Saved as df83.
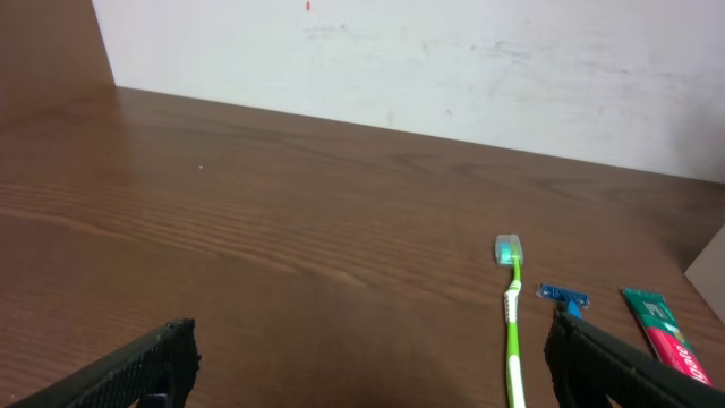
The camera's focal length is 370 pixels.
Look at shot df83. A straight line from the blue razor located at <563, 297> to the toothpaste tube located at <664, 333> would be 2.9 inches long.
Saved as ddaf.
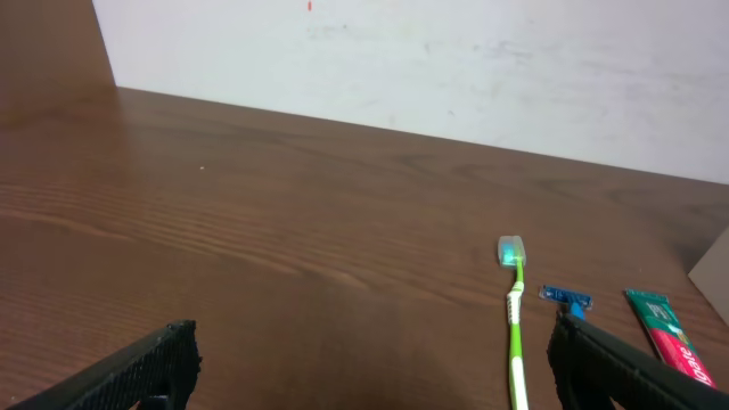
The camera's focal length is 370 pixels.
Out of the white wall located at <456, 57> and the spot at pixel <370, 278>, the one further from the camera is the white wall located at <456, 57>.
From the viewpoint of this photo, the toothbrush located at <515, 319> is 11.6 inches away.
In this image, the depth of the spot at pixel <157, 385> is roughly 3.1 inches.
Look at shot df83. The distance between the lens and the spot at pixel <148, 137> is 20.2 inches.
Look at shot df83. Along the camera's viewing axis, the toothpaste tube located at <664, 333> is 11.2 inches out.
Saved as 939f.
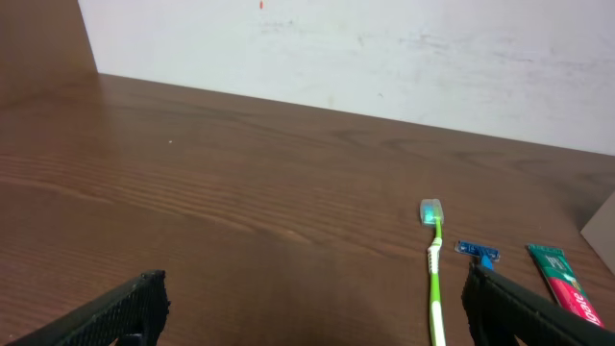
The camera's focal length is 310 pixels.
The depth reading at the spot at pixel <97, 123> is 19.1 inches.
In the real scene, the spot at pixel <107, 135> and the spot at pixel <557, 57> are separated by 28.2 inches, point to point.
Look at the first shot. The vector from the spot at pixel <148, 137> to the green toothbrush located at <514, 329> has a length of 20.3 inches.
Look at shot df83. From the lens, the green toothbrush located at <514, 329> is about 11.3 inches away.
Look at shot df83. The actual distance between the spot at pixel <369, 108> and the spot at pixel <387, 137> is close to 2.4 inches.
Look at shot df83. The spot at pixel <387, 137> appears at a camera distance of 23.1 inches.
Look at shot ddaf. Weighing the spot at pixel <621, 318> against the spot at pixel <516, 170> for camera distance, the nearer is the spot at pixel <621, 318>.
